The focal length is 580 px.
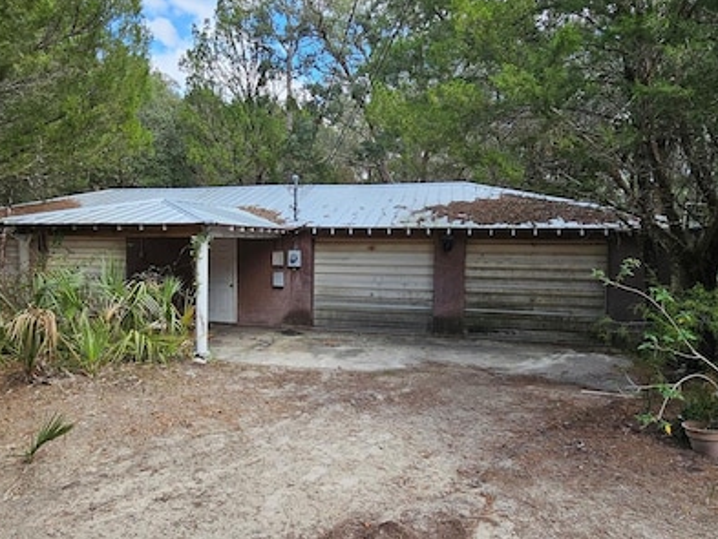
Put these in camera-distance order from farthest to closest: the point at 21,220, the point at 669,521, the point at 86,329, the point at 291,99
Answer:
the point at 291,99 > the point at 21,220 > the point at 86,329 > the point at 669,521

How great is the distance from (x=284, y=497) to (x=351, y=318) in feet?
23.2

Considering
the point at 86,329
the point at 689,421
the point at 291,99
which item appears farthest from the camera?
the point at 291,99

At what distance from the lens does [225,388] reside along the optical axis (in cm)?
606

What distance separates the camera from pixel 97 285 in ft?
21.1

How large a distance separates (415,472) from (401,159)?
15399mm

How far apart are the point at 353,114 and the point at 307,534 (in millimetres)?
18719

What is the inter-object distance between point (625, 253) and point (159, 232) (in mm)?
6977

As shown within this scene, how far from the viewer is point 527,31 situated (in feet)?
19.3

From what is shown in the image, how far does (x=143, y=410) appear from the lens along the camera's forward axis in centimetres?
510

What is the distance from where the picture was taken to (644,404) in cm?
565

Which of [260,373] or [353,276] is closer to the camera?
[260,373]

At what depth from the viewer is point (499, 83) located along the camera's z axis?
538cm

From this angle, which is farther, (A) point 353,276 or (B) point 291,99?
(B) point 291,99

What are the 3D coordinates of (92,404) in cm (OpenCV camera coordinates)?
(-244, 123, 514)

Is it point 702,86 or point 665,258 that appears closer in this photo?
point 702,86

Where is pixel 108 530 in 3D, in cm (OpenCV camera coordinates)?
(-131, 136, 295)

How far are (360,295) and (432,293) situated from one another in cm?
126

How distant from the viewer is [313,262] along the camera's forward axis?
10536mm

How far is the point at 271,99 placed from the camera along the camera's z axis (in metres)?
18.9

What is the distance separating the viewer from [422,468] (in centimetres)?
401

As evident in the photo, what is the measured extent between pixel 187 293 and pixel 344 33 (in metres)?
14.3

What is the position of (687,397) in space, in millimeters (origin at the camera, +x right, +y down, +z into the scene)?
(2787, 1091, 5228)
